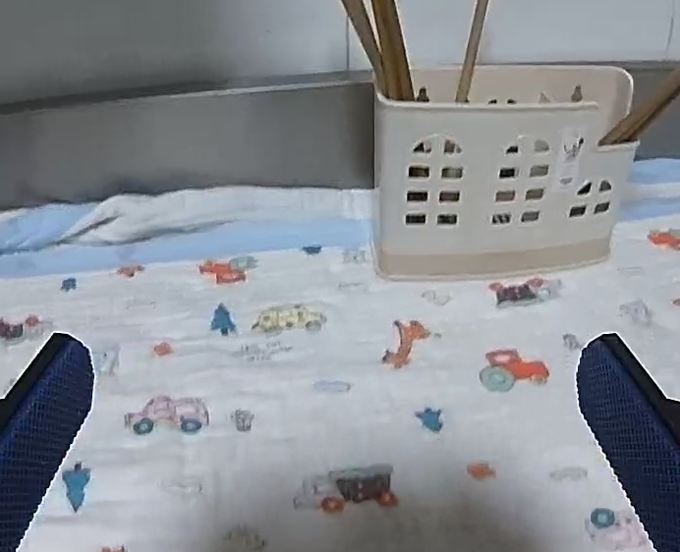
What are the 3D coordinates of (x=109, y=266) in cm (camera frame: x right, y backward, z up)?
(-18.4, -46.1, 0.3)

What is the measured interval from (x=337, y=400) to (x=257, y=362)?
2.33 inches

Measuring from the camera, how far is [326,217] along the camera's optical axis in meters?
0.51

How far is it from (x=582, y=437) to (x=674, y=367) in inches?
3.69

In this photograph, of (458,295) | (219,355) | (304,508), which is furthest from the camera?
(458,295)

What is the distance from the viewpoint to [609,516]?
0.29 m

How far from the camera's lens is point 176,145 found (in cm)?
47.6

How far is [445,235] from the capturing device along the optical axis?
42.9cm

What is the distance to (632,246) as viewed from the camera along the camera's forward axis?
0.47 metres

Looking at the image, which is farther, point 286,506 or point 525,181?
point 525,181

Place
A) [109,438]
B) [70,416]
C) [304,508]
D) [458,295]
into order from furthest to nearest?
[458,295] → [109,438] → [304,508] → [70,416]

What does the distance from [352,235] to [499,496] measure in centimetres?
25.6

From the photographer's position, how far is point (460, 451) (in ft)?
1.09

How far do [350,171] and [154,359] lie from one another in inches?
9.28

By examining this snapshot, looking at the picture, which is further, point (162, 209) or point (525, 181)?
point (162, 209)

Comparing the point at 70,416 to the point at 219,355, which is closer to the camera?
the point at 70,416

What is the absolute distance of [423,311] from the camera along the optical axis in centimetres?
42.5

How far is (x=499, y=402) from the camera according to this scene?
358 millimetres

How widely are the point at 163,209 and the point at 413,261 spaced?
0.20 meters

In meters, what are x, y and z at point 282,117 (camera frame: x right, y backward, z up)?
(-0.047, -0.476, 0.127)

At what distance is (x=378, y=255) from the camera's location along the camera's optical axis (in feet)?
1.49

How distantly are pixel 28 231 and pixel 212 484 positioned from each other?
293 mm

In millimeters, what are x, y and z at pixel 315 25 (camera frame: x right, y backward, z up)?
(-20, -461, 202)
